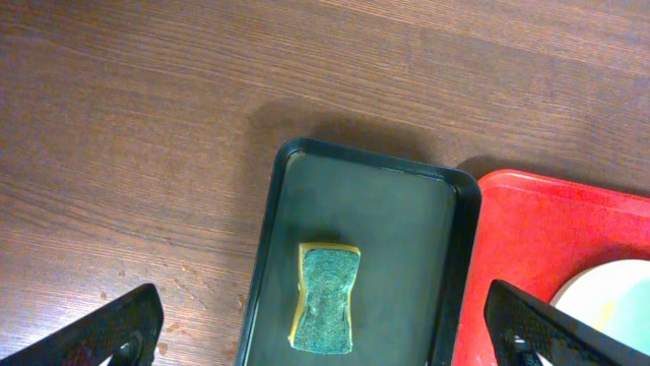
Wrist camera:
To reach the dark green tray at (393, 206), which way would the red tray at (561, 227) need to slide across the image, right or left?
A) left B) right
A
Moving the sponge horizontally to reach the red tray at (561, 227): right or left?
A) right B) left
A
